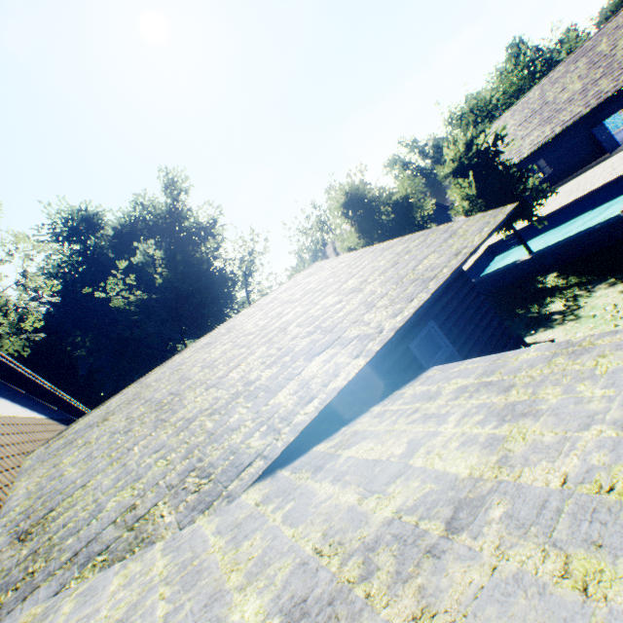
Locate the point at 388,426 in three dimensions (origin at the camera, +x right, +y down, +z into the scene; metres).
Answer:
(0.67, 1.01, 2.71)

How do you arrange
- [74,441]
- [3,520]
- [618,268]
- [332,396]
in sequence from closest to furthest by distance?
[332,396] < [3,520] < [74,441] < [618,268]

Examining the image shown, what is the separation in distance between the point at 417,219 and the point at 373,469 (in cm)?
1636

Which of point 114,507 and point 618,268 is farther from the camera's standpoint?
point 618,268

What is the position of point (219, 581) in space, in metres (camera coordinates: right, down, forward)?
(-0.53, 1.54, 1.78)

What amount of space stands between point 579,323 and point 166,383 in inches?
407

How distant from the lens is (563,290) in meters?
9.84

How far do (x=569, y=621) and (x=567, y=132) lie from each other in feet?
110

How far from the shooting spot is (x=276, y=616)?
4.36ft

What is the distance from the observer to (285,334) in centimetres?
648

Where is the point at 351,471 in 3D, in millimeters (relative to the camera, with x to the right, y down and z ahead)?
(293, 1162, 2260)

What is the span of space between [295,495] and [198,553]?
79 centimetres

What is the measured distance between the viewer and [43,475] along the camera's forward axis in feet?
19.0

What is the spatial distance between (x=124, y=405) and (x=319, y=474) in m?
6.82

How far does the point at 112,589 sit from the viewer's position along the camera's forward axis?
7.80 feet

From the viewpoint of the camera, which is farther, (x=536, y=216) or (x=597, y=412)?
(x=536, y=216)

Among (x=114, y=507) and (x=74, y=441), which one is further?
(x=74, y=441)

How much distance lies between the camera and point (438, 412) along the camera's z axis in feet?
8.17

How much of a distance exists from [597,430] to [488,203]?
1339cm

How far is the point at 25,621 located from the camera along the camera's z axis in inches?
103

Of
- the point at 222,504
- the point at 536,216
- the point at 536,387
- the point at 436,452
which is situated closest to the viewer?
the point at 436,452

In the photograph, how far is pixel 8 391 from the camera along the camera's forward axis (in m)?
9.51

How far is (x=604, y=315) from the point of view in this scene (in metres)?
7.50
